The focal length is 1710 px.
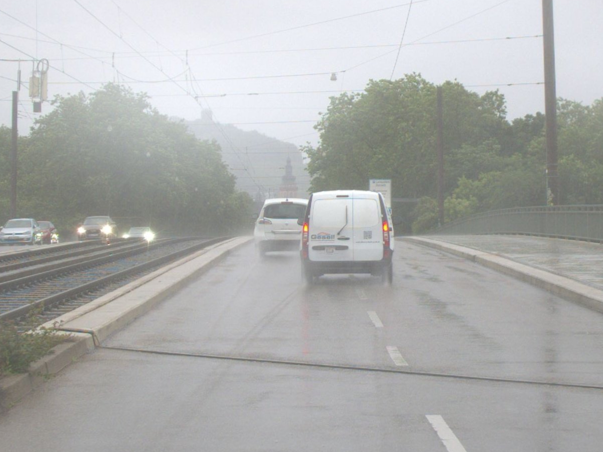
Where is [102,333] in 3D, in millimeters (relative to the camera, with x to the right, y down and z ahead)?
(-2223, 1192, 19193)

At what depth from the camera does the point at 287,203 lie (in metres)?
46.3

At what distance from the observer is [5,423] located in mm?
12193

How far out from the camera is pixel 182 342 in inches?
776

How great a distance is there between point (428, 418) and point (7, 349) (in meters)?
3.74

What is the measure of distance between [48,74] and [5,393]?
5443cm

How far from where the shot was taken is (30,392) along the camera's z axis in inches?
538

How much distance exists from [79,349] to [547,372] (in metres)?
4.62

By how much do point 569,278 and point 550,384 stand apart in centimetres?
1659

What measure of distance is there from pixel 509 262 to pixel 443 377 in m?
23.8

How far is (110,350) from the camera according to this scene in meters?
19.1

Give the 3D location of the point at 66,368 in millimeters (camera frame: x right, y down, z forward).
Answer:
(-2136, 1287, 15611)

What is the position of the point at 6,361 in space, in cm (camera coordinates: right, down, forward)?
(-243, 111, 1416)

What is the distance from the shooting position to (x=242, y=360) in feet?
58.4

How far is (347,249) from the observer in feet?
103

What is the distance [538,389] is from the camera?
15219mm

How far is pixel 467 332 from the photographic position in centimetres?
2159

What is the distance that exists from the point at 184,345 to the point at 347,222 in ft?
39.0
